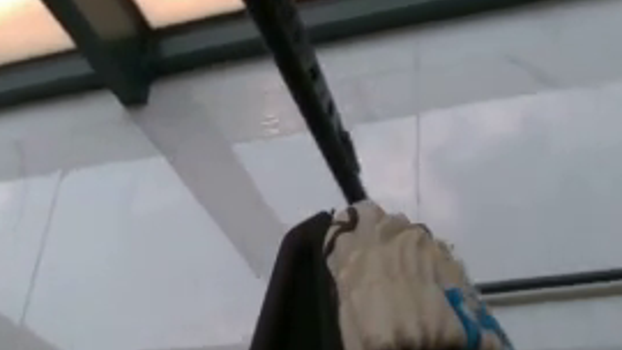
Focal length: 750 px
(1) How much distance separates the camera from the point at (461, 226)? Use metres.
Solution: 1.073 m
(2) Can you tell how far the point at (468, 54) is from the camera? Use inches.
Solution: 47.7 in
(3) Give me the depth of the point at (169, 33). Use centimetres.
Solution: 134.5 cm
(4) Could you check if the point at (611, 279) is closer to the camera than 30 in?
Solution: No
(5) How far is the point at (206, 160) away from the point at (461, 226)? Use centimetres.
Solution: 42.3 cm
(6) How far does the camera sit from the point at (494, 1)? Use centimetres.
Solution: 122.9 cm
